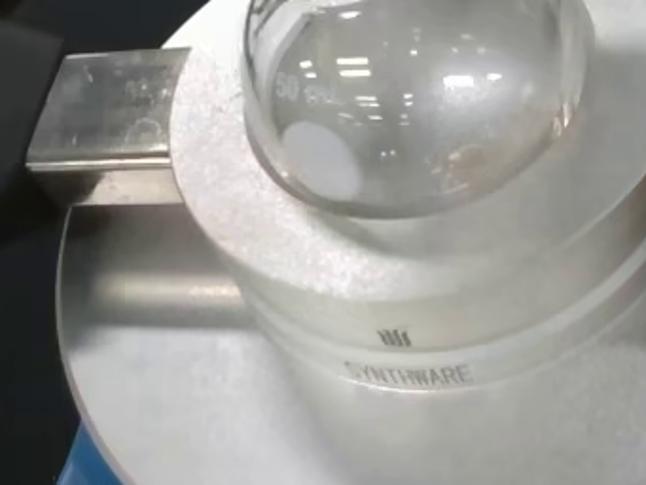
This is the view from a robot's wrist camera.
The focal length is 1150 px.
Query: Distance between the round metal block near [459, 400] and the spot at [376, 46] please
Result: 5.7 cm
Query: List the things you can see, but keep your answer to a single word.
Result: Labware
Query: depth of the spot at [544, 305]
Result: 16.6 cm
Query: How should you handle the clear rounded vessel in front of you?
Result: Gently, since it's glass
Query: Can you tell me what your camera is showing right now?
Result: A clear glass flask sits in a round silver metal block, with a wider metal plate beneath it.
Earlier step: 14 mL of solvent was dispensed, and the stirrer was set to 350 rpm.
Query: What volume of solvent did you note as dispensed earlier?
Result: 14 mL of solvent
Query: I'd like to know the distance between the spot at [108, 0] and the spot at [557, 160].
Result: 25.7 cm
